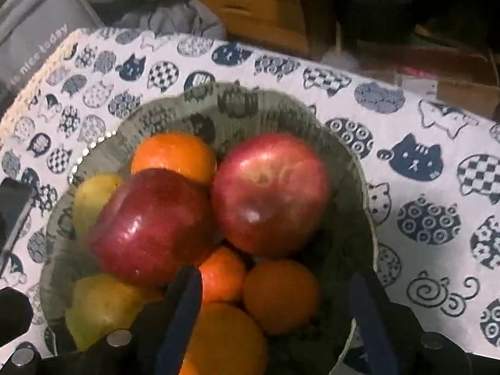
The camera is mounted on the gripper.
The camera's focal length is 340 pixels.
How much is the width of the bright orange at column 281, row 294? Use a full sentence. In reality, the bright orange at column 281, row 294 is 4.3 cm wide.
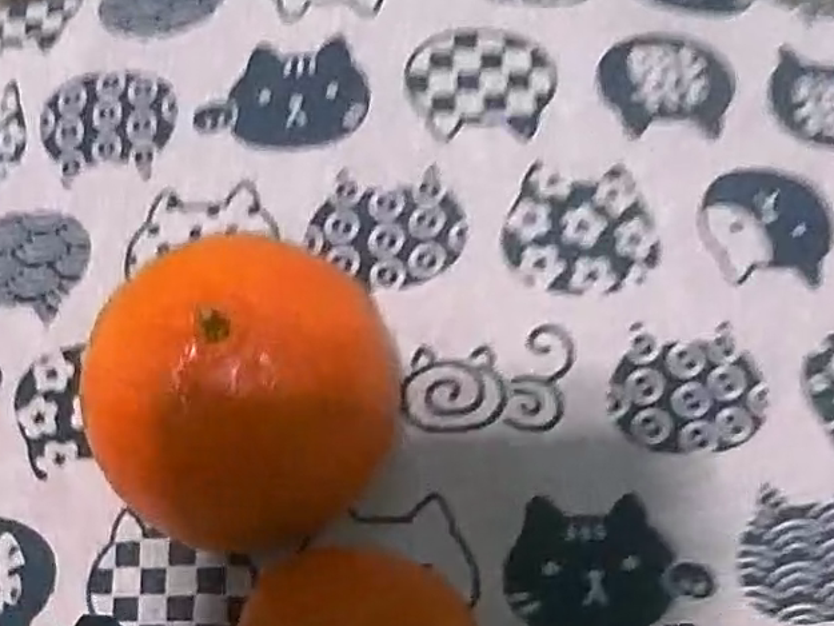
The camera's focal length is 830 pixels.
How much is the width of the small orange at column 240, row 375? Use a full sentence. In reality, the small orange at column 240, row 375 is 6.1 cm wide.
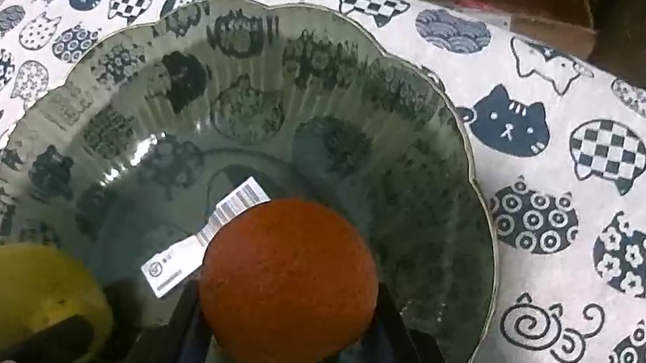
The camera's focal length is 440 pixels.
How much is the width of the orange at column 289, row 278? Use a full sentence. In reality, the orange at column 289, row 278 is 4.2 cm wide.
